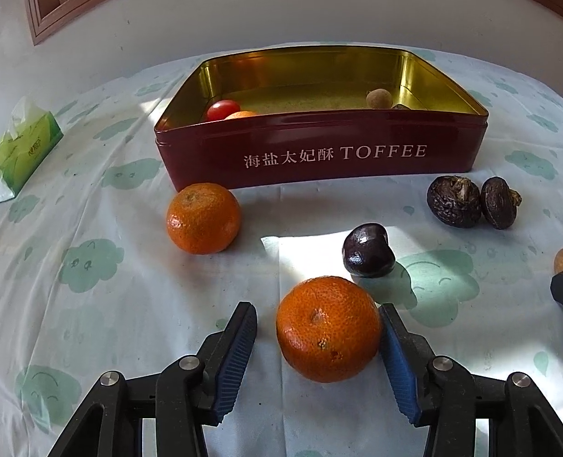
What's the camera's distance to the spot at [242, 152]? Maybe 169 mm.
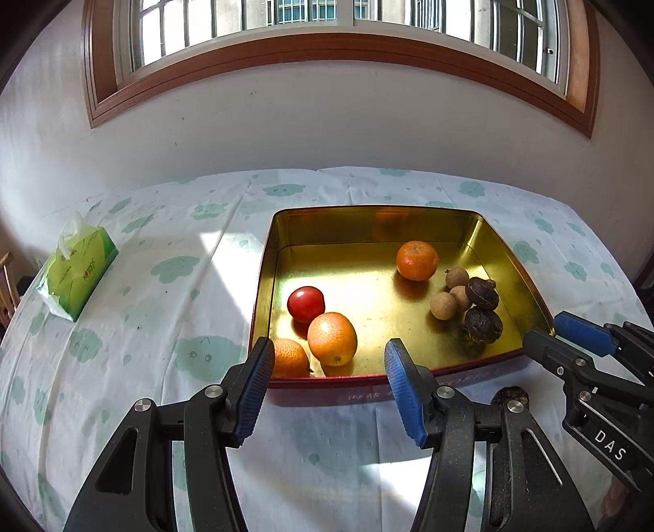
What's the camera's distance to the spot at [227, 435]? Maybe 58 mm.
